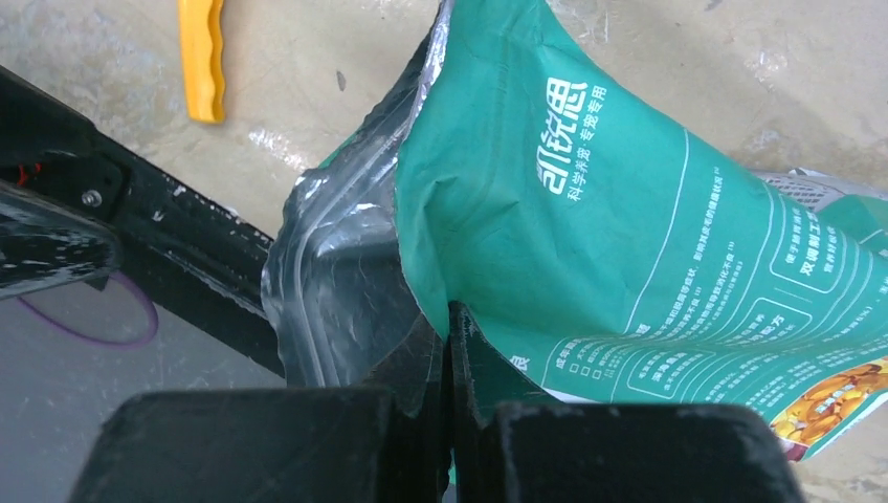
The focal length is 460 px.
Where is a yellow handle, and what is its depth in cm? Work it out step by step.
Location: (198, 51)
Endpoints: (183, 61), (220, 60)
Span in the image = √((220 - 183)² + (61 - 60)²) = 37 px
Actual span ≈ 2.4 cm
Depth = focal length × actual span / span in the image = 460 × 2.4 / 37 = 29.8 cm
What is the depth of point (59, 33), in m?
0.338
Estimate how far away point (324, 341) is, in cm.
16.3
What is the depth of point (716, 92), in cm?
33.1
